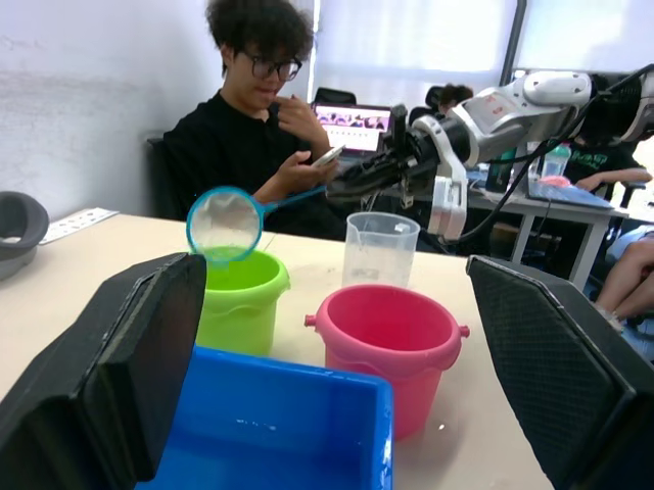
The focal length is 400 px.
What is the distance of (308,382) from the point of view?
9.59 inches

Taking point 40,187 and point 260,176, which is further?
point 260,176

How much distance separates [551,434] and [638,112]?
0.397 metres

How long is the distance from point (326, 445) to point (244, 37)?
0.827 meters

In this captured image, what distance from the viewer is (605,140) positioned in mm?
369

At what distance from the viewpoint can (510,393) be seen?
78mm

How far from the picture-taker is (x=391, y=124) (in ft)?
1.249

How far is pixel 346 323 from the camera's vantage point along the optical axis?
331mm

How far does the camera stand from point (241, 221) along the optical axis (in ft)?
1.153

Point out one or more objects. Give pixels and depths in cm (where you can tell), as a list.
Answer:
- clear cup [378,248]
- seated person [257,123]: 94.4 cm

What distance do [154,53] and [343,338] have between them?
892 mm

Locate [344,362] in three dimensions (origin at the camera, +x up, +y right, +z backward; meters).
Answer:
(-0.079, 0.012, -0.264)

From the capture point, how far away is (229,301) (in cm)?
30.7

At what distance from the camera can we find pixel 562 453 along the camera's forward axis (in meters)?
0.063

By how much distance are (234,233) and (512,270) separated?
296 mm

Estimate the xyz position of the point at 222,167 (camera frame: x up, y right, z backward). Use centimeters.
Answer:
(17.5, -24.0, -92.2)

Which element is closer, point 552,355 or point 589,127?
point 552,355

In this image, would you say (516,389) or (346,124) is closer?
(516,389)
